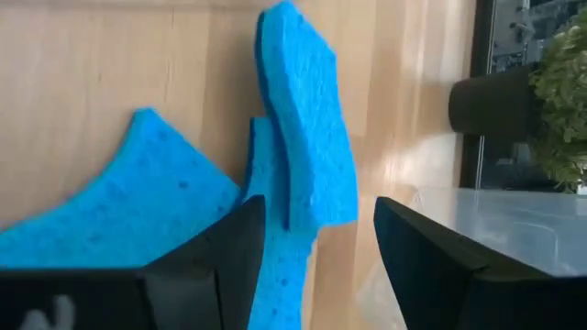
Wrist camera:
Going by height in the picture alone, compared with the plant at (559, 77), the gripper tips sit lower.
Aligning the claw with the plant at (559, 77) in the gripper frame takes 21.0 cm right and 3.7 cm up.
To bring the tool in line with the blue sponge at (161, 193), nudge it left.
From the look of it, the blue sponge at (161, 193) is 13.0 cm from the camera.
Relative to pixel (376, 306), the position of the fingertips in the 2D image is higher.
